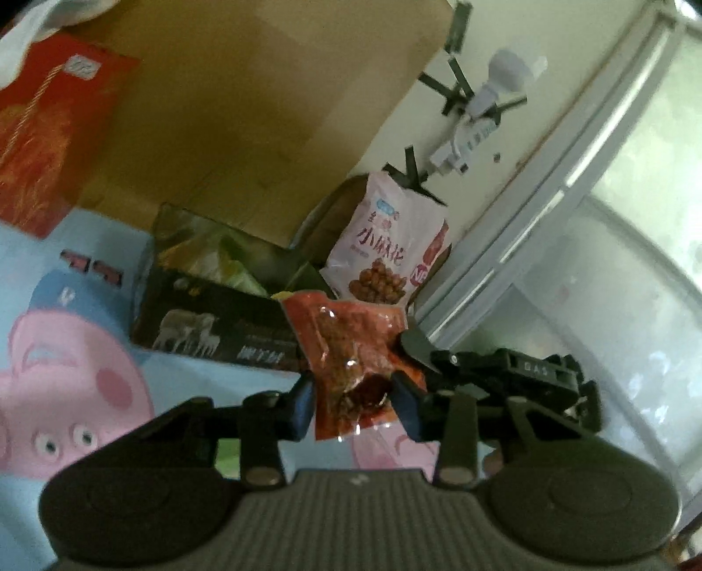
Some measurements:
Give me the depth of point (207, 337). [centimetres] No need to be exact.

Around 26 centimeters

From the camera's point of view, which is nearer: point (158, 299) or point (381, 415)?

Point (381, 415)

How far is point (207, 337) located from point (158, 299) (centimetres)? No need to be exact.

Around 6 centimeters

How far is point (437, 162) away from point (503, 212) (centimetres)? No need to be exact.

Around 29 centimeters

